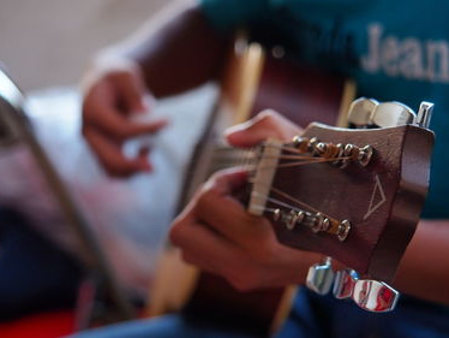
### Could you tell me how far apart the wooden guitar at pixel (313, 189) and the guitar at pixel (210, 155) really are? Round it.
Roughly 0.6 meters

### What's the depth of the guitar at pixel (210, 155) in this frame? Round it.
Roughly 1.7 meters

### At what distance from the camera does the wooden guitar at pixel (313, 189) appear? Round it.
Roughly 1.1 meters

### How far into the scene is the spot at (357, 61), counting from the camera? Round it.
Roughly 1.5 meters

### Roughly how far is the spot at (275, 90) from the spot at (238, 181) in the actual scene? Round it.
Roughly 0.4 meters

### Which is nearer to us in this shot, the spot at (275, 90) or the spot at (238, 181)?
The spot at (238, 181)

